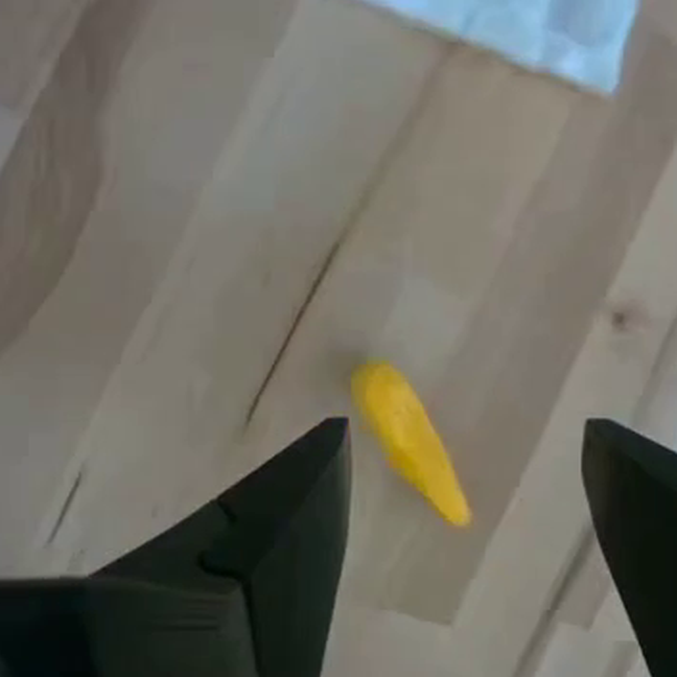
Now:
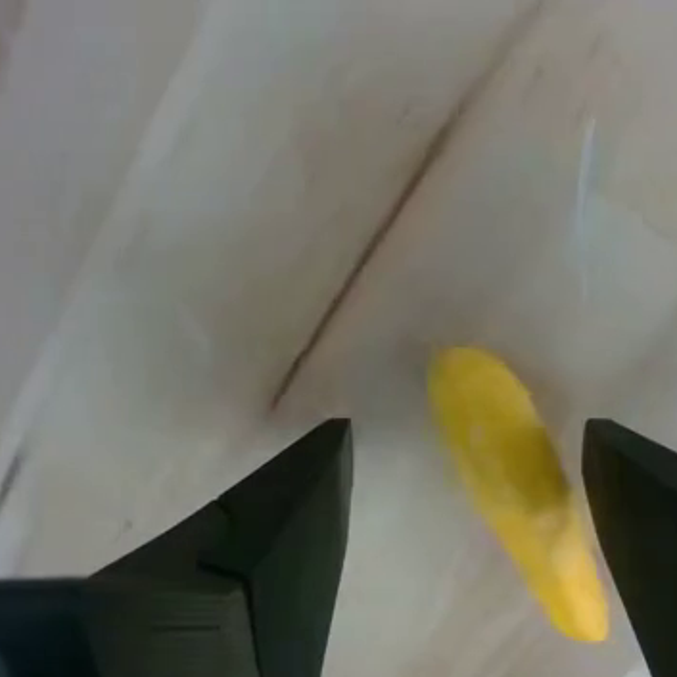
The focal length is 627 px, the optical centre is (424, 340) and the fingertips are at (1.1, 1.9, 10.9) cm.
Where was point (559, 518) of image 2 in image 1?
[435, 451]
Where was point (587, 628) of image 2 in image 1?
[461, 514]
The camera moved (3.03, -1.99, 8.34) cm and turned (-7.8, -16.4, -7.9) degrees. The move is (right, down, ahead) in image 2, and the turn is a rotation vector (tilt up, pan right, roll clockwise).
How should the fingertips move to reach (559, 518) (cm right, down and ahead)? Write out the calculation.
Match in image 1: (435, 451)
Lens distortion: small
Without the rotation = (435, 451) rotated by (7.8, 16.4, 7.9) degrees = (608, 380)
Shift in y = 380 - 518 = -138 px
Pixels from centre = 380 - 340 = 40 px
Depth = (focal length * move down - pixels from centre * move ahead) / shift = (627 * (-1.99) - 40 * 8.34) / (-138) = (-1247.73 - 333.6) / (-138) = -1581.33 / (-138) = 11.5 cm
Right of the camera = (x - centre x) * depth / focal length = (559 - 424) * 11.5 / 627 = 2.5 cm
Down from the camera = (y - centre y) * depth / focal length = (518 - 340) * 11.5 / 627 = 3.3 cm
From the fingertips = (right, down, depth) - fingertips = (2.5, 3.3, 11.5) - (1.1, 1.9, 10.9) = (1.4, 1.4, 0.6) cm
Would closing now pinch that exact spot? maybe
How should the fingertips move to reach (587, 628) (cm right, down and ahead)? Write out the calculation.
Match in image 1: (461, 514)
Lens distortion: small
Without the rotation = (461, 514) rotated by (7.8, 16.4, 7.9) degrees = (625, 448)
Shift in y = 448 - 628 = -180 px
Pixels from centre = 448 - 340 = 108 px
Depth = (focal length * move down - pixels from centre * move ahead) / shift = (627 * (-1.99) - 108 * 8.34) / (-180) = (-1247.73 - 900.72) / (-180) = -2148.45 / (-180) = 11.9 cm
Right of the camera = (x - centre x) * depth / focal length = (587 - 424) * 11.9 / 627 = 3.1 cm
Down from the camera = (y - centre y) * depth / focal length = (628 - 340) * 11.9 / 627 = 5.5 cm
From the fingertips = (right, down, depth) - fingertips = (3.1, 5.5, 11.9) - (1.1, 1.9, 10.9) = (2.0, 3.6, 1.0) cm
Would closing now pinch that exact spot? no
